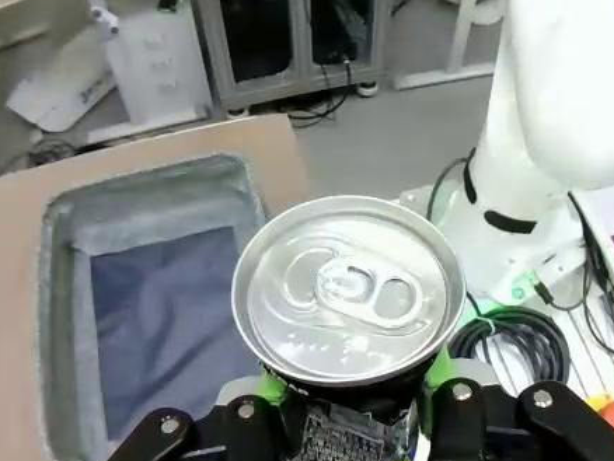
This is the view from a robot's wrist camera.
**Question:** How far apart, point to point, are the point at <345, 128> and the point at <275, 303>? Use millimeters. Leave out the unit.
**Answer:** 1774

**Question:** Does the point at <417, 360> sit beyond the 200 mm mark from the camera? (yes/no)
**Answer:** No.

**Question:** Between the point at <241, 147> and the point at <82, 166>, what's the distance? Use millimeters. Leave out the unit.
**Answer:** 211

